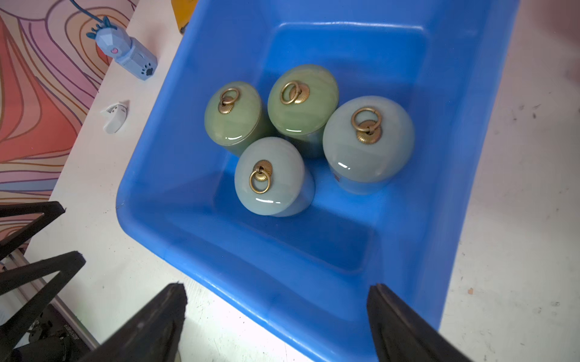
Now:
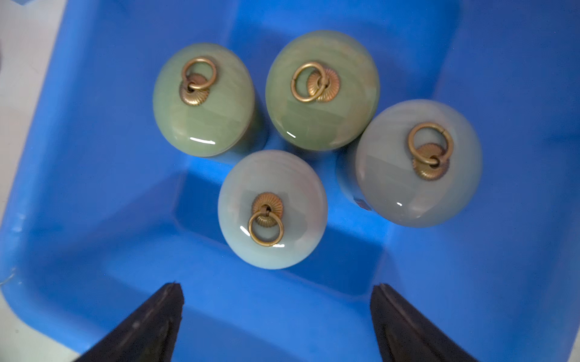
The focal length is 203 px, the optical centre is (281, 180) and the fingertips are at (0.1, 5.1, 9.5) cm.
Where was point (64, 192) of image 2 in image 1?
[154, 165]
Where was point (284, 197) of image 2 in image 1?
[273, 162]
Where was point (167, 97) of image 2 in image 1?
[211, 110]
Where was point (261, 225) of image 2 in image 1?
[257, 180]
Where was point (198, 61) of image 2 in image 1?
[229, 90]
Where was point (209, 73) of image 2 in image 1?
[235, 95]
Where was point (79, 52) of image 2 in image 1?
[171, 91]
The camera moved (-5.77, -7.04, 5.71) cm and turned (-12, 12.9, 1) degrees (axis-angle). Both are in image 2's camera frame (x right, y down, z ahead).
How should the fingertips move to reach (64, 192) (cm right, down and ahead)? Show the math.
Match in image 1: (154, 165)
Lens distortion: small
With the camera's turn undone = (154, 165) rotated by (12, -12.9, -1) degrees = (70, 116)
Parallax in y = 116 - 192 = -76 px
Pixels from centre = 116 - 180 = -64 px
Depth = (focal length · move down - pixels from centre · move ahead) / parallax = (203 · (-7.04) - (-64) · 5.71) / (-76) = (-1429.12 - (-365.44)) / (-76) = -1063.68 / (-76) = 14.0 cm
Right of the camera = (x - centre x) · depth / focal length = (64 - 281) · 14.0 / 203 = -15.0 cm
Down from the camera = (y - centre y) · depth / focal length = (192 - 180) · 14.0 / 203 = 0.8 cm
Offset = (right, down, depth) - fingertips = (-15.0, 0.8, 14.0) - (0.1, 5.1, 9.5) = (-15.1, -4.3, 4.5) cm
Between the fingers? no
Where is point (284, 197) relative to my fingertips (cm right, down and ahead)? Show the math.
Match in image 1: (273, 162)
Lens distortion: small
With the camera's turn undone = (273, 162) rotated by (12, -12.9, -1) degrees = (224, 117)
Parallax in y = 117 - 197 = -80 px
Pixels from centre = 117 - 180 = -63 px
Depth = (focal length · move down - pixels from centre · move ahead) / parallax = (203 · (-7.04) - (-63) · 5.71) / (-80) = (-1429.12 - (-359.73)) / (-80) = -1069.39 / (-80) = 13.4 cm
Right of the camera = (x - centre x) · depth / focal length = (284 - 281) · 13.4 / 203 = 0.2 cm
Down from the camera = (y - centre y) · depth / focal length = (197 - 180) · 13.4 / 203 = 1.1 cm
Offset = (right, down, depth) - fingertips = (0.2, 1.1, 13.4) - (0.1, 5.1, 9.5) = (0.1, -4.0, 3.9) cm
Between the fingers? no
